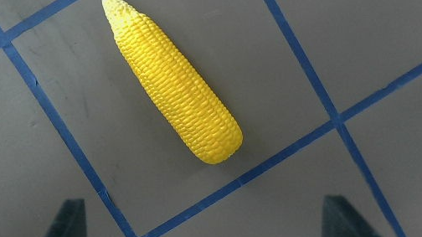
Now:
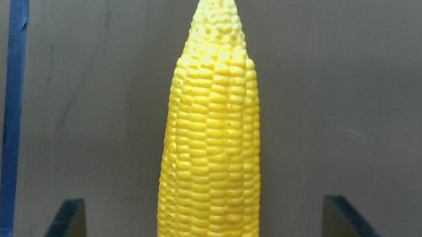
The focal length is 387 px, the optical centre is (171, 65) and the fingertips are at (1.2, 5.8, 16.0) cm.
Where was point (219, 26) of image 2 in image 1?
[118, 9]
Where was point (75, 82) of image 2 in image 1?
[79, 89]
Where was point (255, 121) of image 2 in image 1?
[162, 34]
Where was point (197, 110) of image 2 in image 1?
[135, 46]
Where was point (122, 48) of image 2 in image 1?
[87, 55]
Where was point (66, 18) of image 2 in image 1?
[53, 63]
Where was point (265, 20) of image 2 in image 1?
out of view
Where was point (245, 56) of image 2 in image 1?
[137, 13]
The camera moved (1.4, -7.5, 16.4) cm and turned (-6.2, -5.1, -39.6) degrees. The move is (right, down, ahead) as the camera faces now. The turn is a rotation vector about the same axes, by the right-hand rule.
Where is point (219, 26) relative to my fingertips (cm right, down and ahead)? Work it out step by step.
Match in image 1: (118, 9)
Lens distortion: small
With the camera's turn undone = (118, 9) rotated by (6.2, 5.1, 39.6) degrees = (212, -41)
Shift in y = -41 − 26 = -67 px
Pixels from centre = -41 − 65 = -106 px
Depth = (focal length × move down − pixels from centre × move ahead) / shift = (387 × (-7.5) − (-106) × 16.4) / (-67) = (-2902.5 − (-1738.4)) / (-67) = -1164.1 / (-67) = 17.4 cm
Right of the camera = (x − centre x) × depth / focal length = (219 − 171) × 17.4 / 387 = 2.2 cm
Down from the camera = (y − centre y) × depth / focal length = (26 − 65) × 17.4 / 387 = -1.8 cm
Offset = (right, down, depth) − fingertips = (2.2, -1.8, 17.4) − (1.2, 5.8, 16.0) = (1.0, -7.6, 1.4) cm
Is that point where the fingertips would close? no
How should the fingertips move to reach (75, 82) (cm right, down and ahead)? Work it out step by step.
Match in image 1: (79, 89)
Lens distortion: small
With the camera's turn undone = (79, 89) rotated by (6.2, 5.1, 39.6) degrees = (131, -2)
Shift in y = -2 − 82 = -84 px
Pixels from centre = -2 − 65 = -67 px
Depth = (focal length × move down − pixels from centre × move ahead) / shift = (387 × (-7.5) − (-67) × 16.4) / (-84) = (-2902.5 − (-1098.8)) / (-84) = -1803.7 / (-84) = 21.5 cm
Right of the camera = (x − centre x) × depth / focal length = (75 − 171) × 21.5 / 387 = -5.3 cm
Down from the camera = (y − centre y) × depth / focal length = (82 − 65) × 21.5 / 387 = 0.9 cm
Offset = (right, down, depth) − fingertips = (-5.3, 0.9, 21.5) − (1.2, 5.8, 16.0) = (-6.5, -4.9, 5.5) cm
Is that point where the fingertips would close? no
